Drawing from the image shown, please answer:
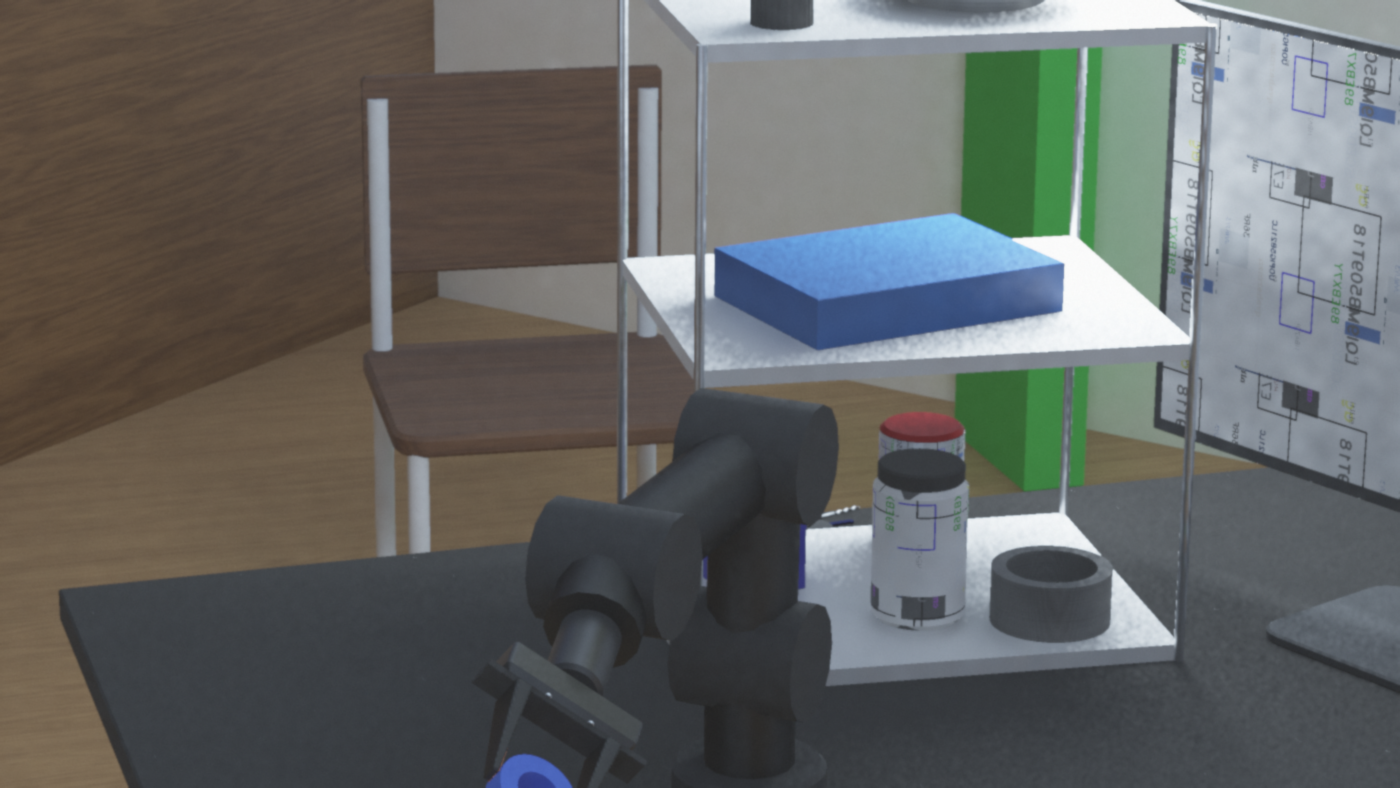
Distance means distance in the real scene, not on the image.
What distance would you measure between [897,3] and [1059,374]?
309.6cm

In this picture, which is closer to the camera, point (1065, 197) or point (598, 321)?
point (1065, 197)

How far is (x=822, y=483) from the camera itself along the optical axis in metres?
2.68

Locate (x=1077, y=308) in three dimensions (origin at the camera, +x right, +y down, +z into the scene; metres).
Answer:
(0.310, -0.070, 3.044)

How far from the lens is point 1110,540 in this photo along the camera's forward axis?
330.6 centimetres

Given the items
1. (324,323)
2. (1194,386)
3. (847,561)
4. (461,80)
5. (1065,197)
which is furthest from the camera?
(324,323)

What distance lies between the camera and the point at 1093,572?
3.08m

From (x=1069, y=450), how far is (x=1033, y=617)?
31.4cm

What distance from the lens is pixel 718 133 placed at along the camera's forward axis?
662.3 centimetres

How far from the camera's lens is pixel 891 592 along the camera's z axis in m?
3.05

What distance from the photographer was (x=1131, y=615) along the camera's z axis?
10.156 ft

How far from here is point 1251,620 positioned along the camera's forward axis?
312.5cm

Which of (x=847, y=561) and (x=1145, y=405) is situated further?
(x=1145, y=405)

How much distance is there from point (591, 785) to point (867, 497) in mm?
3633

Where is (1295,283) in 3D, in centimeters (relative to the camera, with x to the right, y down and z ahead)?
(49.5, -9.2, 308.5)

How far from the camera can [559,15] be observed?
265.75 inches

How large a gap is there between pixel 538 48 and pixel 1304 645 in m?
3.92

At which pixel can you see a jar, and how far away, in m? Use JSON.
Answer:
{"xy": [919, 539], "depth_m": 3.028}
